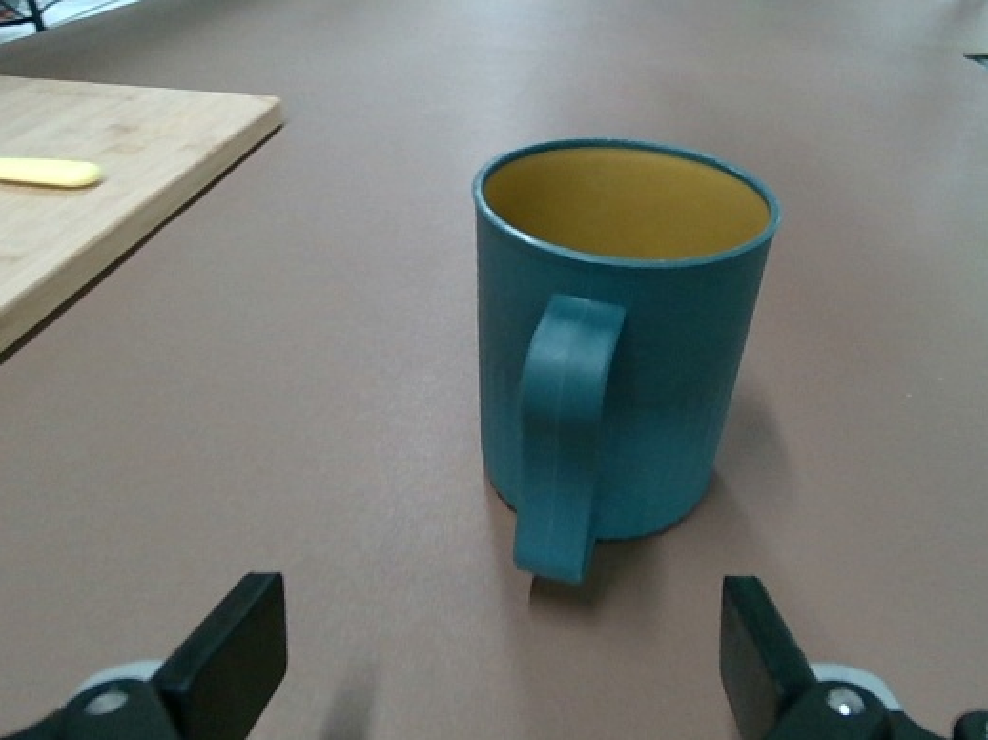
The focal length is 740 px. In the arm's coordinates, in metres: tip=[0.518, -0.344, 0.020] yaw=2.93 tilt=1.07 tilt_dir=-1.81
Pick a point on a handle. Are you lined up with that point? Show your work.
Handle: pixel (567, 369)
Going straight down, the gripper lands at: (506, 664)
Offset right in the picture ≈ 0.011 m
Offset up in the picture ≈ 0.020 m
Picture right, in the arm's axes = (cos(yaw), sin(yaw)) = (cos(2.93), sin(2.93)) = (-0.978, 0.210)
Picture up, in the arm's axes = (-sin(yaw), cos(yaw)) = (-0.210, -0.978)
Move = offset right × picture right + offset up × picture up = 0.011 × (-0.978, 0.210) + 0.020 × (-0.210, -0.978) = (-0.015, -0.017) m
New position = tip + move = (0.518, -0.344) + (-0.015, -0.017) = (0.503, -0.361) m
Distance to move = √((-0.015)² + (-0.017)²) = 0.023 m
Lined up (within 0.02 m)? 0.023 ≥ 0.02, so no
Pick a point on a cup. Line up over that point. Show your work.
Cup: pixel (626, 454)
Going straight down, the gripper lands at: (506, 664)
Offset right in the picture ≈ 0.030 m
Offset up in the picture ≈ 0.037 m
Picture right, in the arm's axes = (cos(yaw), sin(yaw)) = (cos(2.93), sin(2.93)) = (-0.978, 0.210)
Picture up, in the arm's axes = (-sin(yaw), cos(yaw)) = (-0.210, -0.978)
Move = offset right × picture right + offset up × picture up = 0.030 × (-0.978, 0.210) + 0.037 × (-0.210, -0.978) = (-0.037, -0.030) m
New position = tip + move = (0.518, -0.344) + (-0.037, -0.030) = (0.481, -0.374) m
Distance to move = √((-0.037)² + (-0.030)²) = 0.048 m
Lined up before the move (within 0.02 m)? 0.048 ≥ 0.02, so no
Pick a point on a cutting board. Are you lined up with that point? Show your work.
Cutting board: pixel (20, 248)
Going straight down, the gripper lands at: (506, 664)
Offset right in the picture ≈ -0.210 m
Offset up in the picture ≈ 0.165 m
Picture right, in the arm's axes = (cos(yaw), sin(yaw)) = (cos(2.93), sin(2.93)) = (-0.978, 0.210)
Picture up, in the arm's axes = (-sin(yaw), cos(yaw)) = (-0.210, -0.978)
Move = offset right × picture right + offset up × picture up = -0.210 × (-0.978, 0.210) + 0.165 × (-0.210, -0.978) = (0.171, -0.205) m
New position = tip + move = (0.518, -0.344) + (0.171, -0.205) = (0.689, -0.549) m
Distance to move = √(0.171² + (-0.205)²) = 0.267 m
Lined up (within 0.02 m)? 0.267 ≥ 0.02, so no
